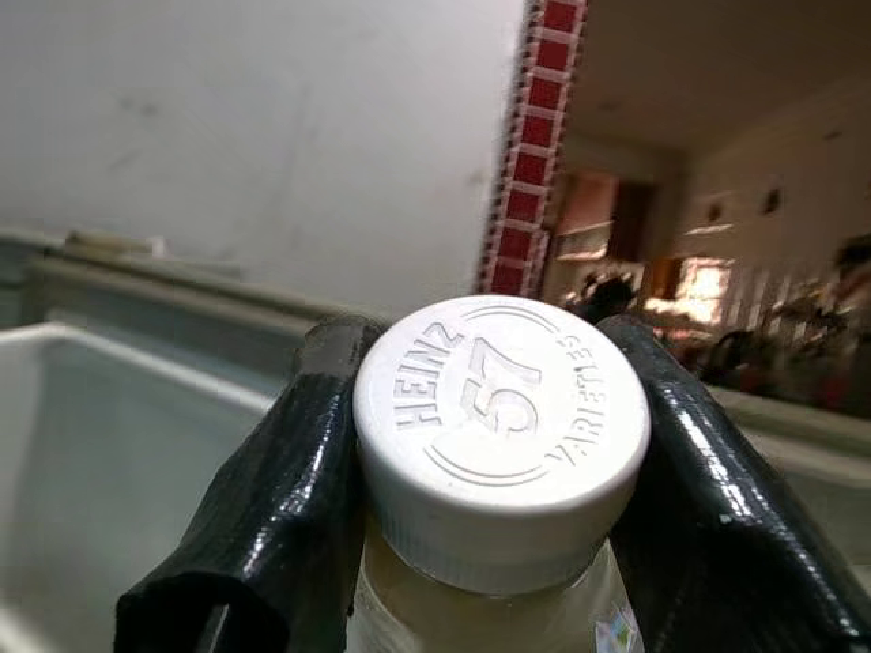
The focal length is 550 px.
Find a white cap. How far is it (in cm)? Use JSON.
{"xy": [504, 422], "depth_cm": 6.4}
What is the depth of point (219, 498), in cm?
5.8
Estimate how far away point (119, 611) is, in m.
0.056
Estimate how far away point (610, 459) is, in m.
0.061
